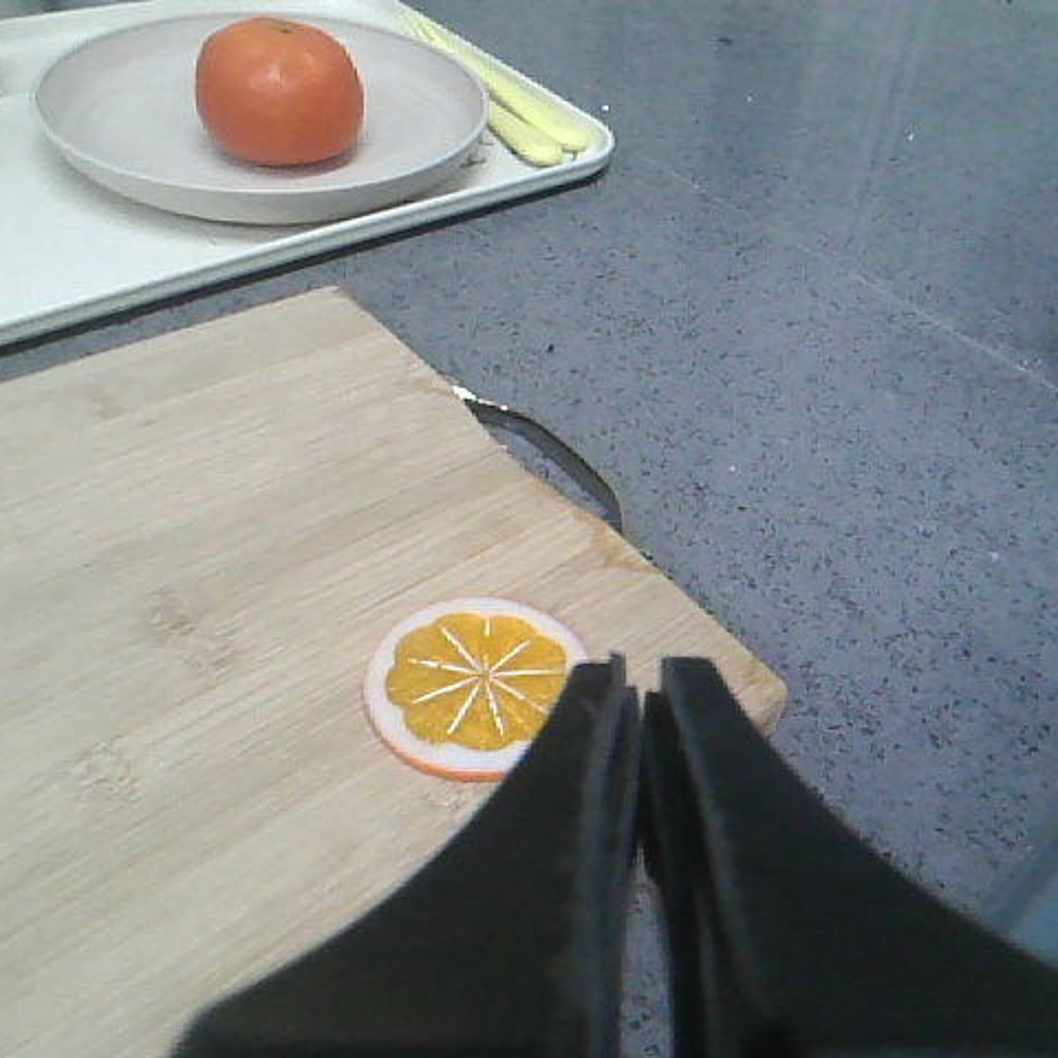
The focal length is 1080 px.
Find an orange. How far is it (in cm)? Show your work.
Pixel: (278, 93)
Opposite edges: (197, 91), (362, 91)
Span in pixels = 362 - 197 = 165 px
Physical span: about 6.9 cm
Depth = focal length * physical span / span in pixels = 1080 * 6.9 / 165 = 45.2 cm
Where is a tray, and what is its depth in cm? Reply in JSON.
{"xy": [18, 210], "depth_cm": 45.3}
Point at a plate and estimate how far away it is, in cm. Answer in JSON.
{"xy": [113, 100], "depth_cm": 53.1}
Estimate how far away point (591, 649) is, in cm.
29.6
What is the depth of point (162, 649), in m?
0.280
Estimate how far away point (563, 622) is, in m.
0.301
